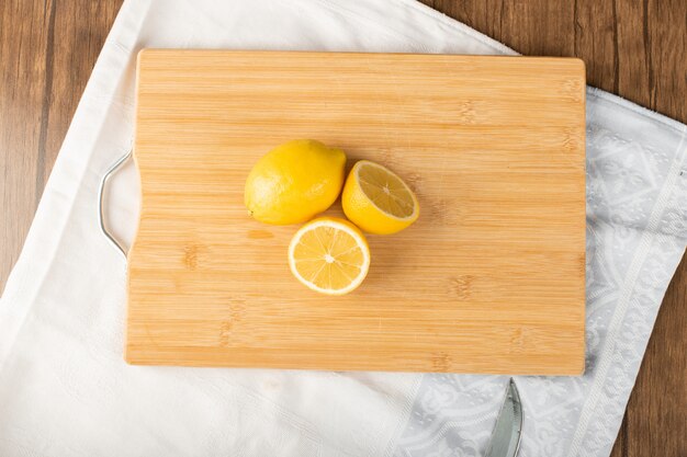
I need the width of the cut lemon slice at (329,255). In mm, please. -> Maybe 60 millimeters.
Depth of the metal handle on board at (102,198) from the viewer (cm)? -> 74.9 centimeters or so.
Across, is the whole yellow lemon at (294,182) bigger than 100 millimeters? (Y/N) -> N
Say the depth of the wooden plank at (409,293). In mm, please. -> The camera is 721 millimeters from the wooden plank at (409,293).
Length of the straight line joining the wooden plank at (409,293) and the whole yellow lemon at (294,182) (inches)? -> Roughly 5.5 inches.
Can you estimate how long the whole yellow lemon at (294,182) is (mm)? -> It's about 80 millimeters long.
